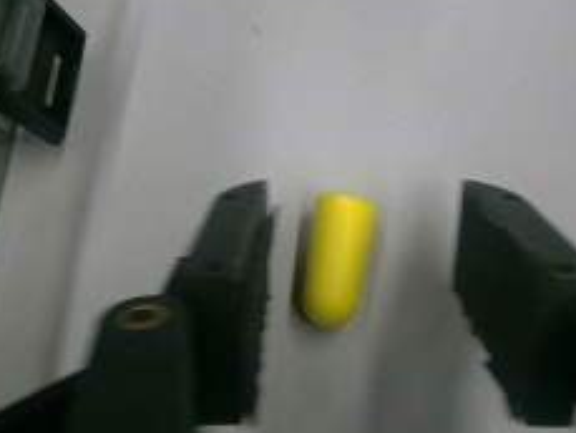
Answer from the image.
Query: Please tell me the depth of the spot at (255, 190) as seen from the camera. In cm, please.
Result: Its depth is about 9.4 cm.
Query: Now find how far the spot at (255, 190) is from the spot at (345, 8). In cm, please.
Result: I get 6.3 cm.
Query: Give me the depth of the spot at (129, 293). In cm, please.
Result: Approximately 11.3 cm.
Query: depth from camera for the spot at (298, 368)
In cm, please.
Result: 10.8 cm from the camera.
Query: Is the spot at (549, 411) more in the foreground than the spot at (8, 109)? Answer yes or no.
Result: yes
